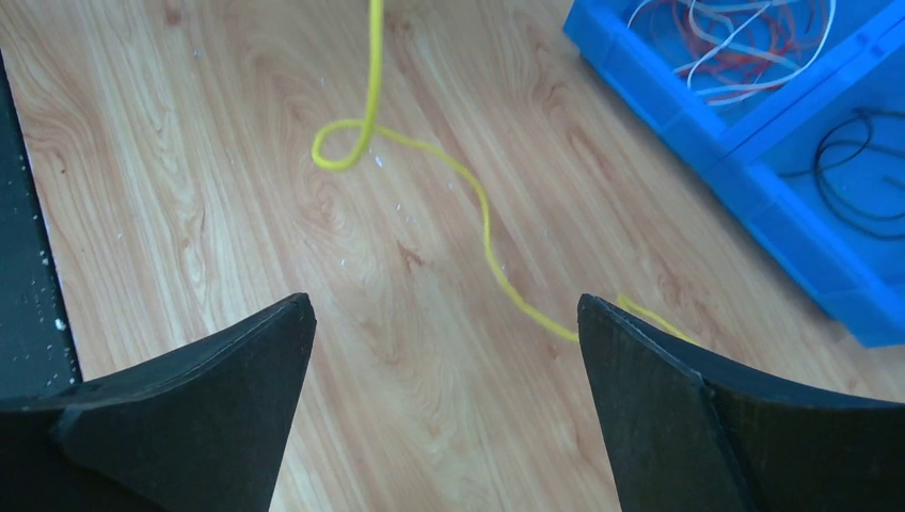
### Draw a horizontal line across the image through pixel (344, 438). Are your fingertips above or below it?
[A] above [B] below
[A] above

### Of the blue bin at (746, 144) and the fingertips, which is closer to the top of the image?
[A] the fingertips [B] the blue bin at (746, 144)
[B] the blue bin at (746, 144)

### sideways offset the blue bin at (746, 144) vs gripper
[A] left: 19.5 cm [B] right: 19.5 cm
[B] right: 19.5 cm

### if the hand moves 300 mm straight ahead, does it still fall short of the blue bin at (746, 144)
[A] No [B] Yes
[A] No

